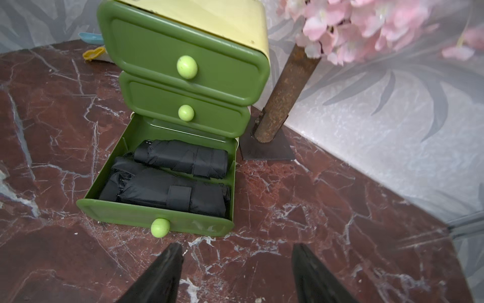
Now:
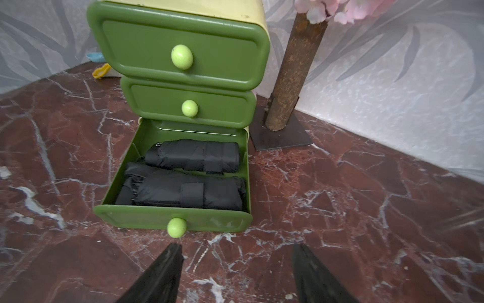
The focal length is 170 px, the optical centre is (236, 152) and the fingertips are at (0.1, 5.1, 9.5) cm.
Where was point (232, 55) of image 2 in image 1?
[235, 74]
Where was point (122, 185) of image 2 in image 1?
[108, 179]
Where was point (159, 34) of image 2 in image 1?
[168, 43]
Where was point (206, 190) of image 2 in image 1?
[192, 194]
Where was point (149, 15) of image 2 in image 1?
[161, 23]
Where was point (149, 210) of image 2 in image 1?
[135, 208]
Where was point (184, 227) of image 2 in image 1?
[167, 228]
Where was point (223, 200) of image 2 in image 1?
[208, 206]
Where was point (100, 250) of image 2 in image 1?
[77, 242]
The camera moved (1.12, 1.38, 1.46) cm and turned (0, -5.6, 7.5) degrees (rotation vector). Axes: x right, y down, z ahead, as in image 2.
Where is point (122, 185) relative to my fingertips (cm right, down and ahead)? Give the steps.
Match in image 1: (108, 179)
Lens distortion: small
Without the rotation = (108, 179) rotated by (0, 5.6, -7.5) degrees = (136, 192)
Shift in x = 136 - 122 = 14 px
Pixels from centre = 136 - 236 = -100 px
Depth = (focal length * move right - pixels from centre * move ahead) / shift = (170 * 1.12 - (-100) * 1.46) / 14 = (190.4 - (-146)) / 14 = 336.4 / 14 = 24.0 cm
Right of the camera ≈ -16.1 cm
Down from the camera ≈ 4.3 cm
Offset = (right, down, depth) - fingertips = (-16.1, 4.3, 24.0) - (0.1, 5.1, 9.5) = (-16.2, -0.8, 14.5) cm
Would closing now pinch that exact spot? no
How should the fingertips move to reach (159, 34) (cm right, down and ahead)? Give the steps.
Match in image 1: (168, 43)
Lens distortion: small
Without the rotation = (168, 43) rotated by (0, 5.6, -7.5) degrees = (174, 55)
Shift in y = 55 - 34 = 21 px
Pixels from centre = 55 - 152 = -97 px
Depth = (focal length * move down - pixels from centre * move ahead) / shift = (170 * 1.38 - (-97) * 1.46) / 21 = (234.6 - (-141.62)) / 21 = 376.22 / 21 = 17.9 cm
Right of the camera ≈ -8.1 cm
Down from the camera ≈ -11.5 cm
Offset = (right, down, depth) - fingertips = (-8.1, -11.5, 17.9) - (0.1, 5.1, 9.5) = (-8.2, -16.6, 8.4) cm
Would closing now pinch that exact spot? no
